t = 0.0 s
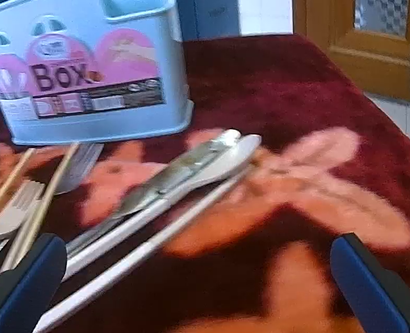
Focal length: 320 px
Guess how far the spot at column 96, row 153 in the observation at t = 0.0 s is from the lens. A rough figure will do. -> 26 cm from the camera.
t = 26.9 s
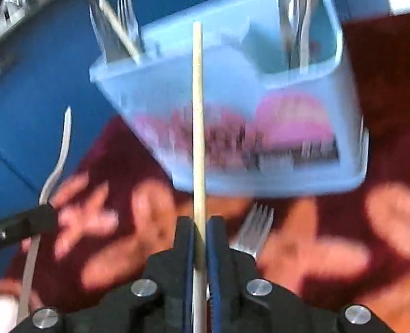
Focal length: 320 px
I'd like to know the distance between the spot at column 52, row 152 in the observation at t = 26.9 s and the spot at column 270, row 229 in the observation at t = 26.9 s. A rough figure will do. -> roughly 63 cm
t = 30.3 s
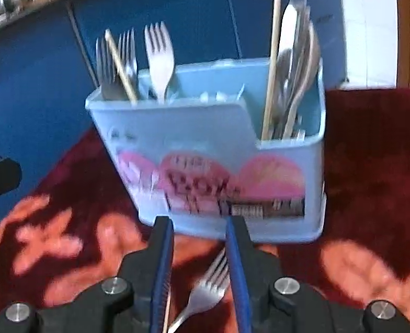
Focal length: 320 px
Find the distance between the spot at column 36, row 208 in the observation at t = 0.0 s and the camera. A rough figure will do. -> The spot at column 36, row 208 in the observation at t = 0.0 s sits about 20 cm away.
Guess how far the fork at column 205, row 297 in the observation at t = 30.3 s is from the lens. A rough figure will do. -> I'd estimate 25 cm.
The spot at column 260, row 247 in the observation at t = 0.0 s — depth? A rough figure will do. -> It's about 16 cm away.
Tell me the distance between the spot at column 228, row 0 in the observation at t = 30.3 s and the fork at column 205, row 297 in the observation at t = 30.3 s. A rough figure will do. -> My estimate is 90 cm.
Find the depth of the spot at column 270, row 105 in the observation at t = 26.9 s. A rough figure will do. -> It's about 20 cm away.
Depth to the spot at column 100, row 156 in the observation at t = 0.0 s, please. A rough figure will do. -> About 26 cm.
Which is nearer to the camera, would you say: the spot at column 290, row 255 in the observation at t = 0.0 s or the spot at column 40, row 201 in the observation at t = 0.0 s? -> It looks like the spot at column 290, row 255 in the observation at t = 0.0 s is nearer.
